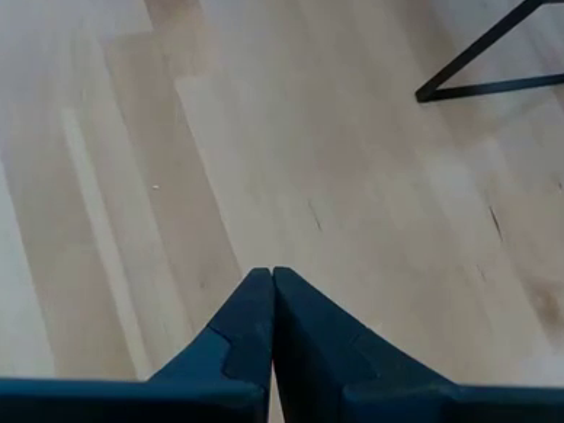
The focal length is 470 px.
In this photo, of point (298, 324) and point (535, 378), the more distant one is point (535, 378).
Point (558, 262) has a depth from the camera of 45.6 centimeters.
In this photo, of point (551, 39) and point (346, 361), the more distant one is point (551, 39).
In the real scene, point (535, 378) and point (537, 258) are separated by 10.4 centimeters, point to point.
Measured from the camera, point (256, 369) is 6.2 centimeters away.
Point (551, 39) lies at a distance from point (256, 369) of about 59.1 centimeters.
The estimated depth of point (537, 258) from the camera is 45.0 centimeters.
